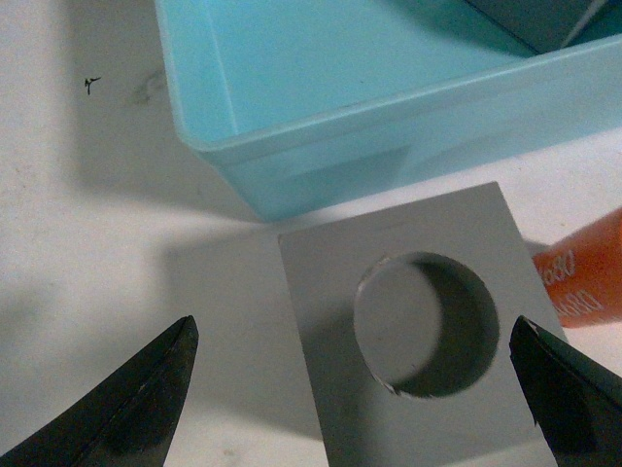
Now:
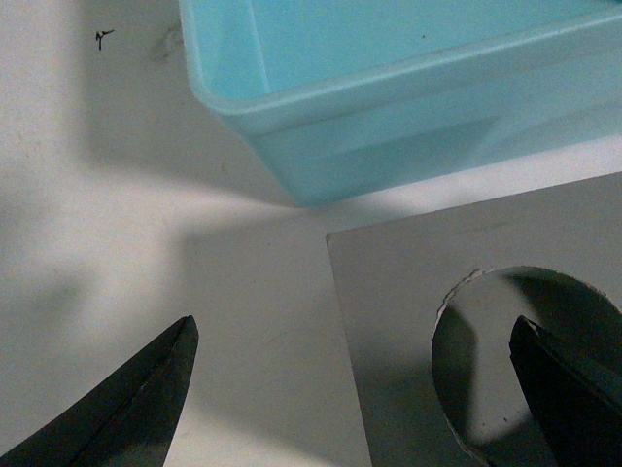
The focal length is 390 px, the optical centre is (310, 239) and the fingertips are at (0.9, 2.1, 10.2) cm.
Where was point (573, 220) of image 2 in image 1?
[454, 217]
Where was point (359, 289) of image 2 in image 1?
[301, 273]
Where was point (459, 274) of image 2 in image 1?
[372, 260]
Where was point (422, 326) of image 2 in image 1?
[347, 298]
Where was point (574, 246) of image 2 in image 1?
[454, 236]
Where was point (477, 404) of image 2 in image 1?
[392, 355]
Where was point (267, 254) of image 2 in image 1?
[237, 261]
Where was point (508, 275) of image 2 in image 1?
[410, 260]
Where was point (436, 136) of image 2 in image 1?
[364, 161]
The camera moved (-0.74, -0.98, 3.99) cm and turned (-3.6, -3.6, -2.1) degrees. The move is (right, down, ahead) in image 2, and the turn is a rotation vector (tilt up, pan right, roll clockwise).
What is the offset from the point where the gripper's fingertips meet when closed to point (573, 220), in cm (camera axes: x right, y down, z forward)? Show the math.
Same point in image 1: (454, 217)
Lens distortion: small
Without the rotation = (454, 217) rotated by (3.6, 3.6, 2.1) degrees = (485, 197)
Disparity in x = 485 - 573 = -88 px
Pixels from centre = 485 - 310 = 175 px
Depth = (focal length * move right - pixels from centre * move ahead) / disparity = (390 * (-0.74) - 175 * 3.99) / (-88) = (-288.6 - 698.25) / (-88) = -986.85 / (-88) = 11.2 cm
Right of the camera ~ 7.7 cm
Down from the camera ~ -0.5 cm
From the fingertips = (right, down, depth) - fingertips = (7.7, -0.5, 11.2) - (0.9, 2.1, 10.2) = (6.8, -2.6, 1.0) cm
Would closing now pinch that exact spot? no
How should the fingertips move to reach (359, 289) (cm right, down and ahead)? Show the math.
Same point in image 1: (301, 273)
Lens distortion: small
Without the rotation = (301, 273) rotated by (3.6, 3.6, 2.1) degrees = (325, 249)
Disparity in y = 249 - 289 = -40 px
Pixels from centre = 249 - 239 = 10 px
Depth = (focal length * move down - pixels from centre * move ahead) / disparity = (390 * (-0.98) - 10 * 3.99) / (-40) = (-382.2 - 39.9) / (-40) = -422.1 / (-40) = 10.6 cm
Right of the camera = (x - centre x) * depth / focal length = (359 - 310) * 10.6 / 390 = 1.3 cm
Down from the camera = (y - centre y) * depth / focal length = (289 - 239) * 10.6 / 390 = 1.4 cm
From the fingertips = (right, down, depth) - fingertips = (1.3, 1.4, 10.6) - (0.9, 2.1, 10.2) = (0.4, -0.7, 0.4) cm
Would closing now pinch that exact spot? maybe
